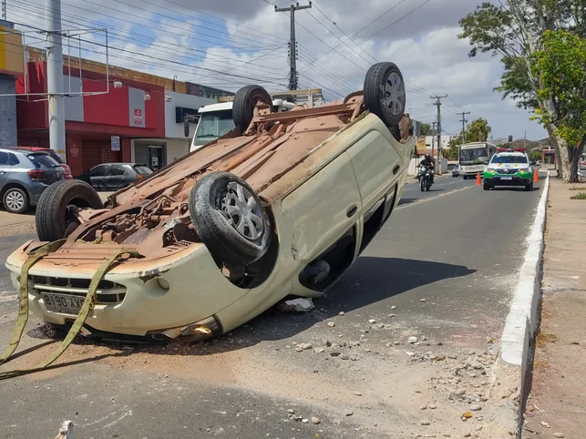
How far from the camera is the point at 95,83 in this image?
2732cm

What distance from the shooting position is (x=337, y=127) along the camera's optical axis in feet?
19.8

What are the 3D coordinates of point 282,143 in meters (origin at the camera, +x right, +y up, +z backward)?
(-0.10, 0.68, -5.87)

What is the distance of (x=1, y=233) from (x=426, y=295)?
10.2m

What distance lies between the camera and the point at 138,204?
4971mm

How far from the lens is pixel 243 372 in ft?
13.2

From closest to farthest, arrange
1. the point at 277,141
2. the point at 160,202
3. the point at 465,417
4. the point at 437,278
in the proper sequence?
the point at 465,417 → the point at 160,202 → the point at 277,141 → the point at 437,278

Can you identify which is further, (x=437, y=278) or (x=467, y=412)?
(x=437, y=278)

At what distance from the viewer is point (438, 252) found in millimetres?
9020

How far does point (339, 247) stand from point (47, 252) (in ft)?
8.64

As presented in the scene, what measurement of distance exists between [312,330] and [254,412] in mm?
1512

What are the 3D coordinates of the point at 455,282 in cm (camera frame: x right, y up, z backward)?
(164, -64, -681)

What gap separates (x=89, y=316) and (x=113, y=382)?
53 cm

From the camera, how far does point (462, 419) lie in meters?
3.37

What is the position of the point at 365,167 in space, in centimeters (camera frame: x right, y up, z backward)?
(64, 46, -583)

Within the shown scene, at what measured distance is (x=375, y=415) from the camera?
11.3ft

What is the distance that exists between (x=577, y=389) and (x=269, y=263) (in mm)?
2078

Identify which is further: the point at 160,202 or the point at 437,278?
the point at 437,278

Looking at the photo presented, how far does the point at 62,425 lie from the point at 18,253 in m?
1.96

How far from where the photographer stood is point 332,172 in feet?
17.5

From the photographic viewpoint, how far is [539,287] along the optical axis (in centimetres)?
642

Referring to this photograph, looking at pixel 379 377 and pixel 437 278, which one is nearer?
pixel 379 377

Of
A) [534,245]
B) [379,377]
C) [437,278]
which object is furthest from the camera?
[534,245]
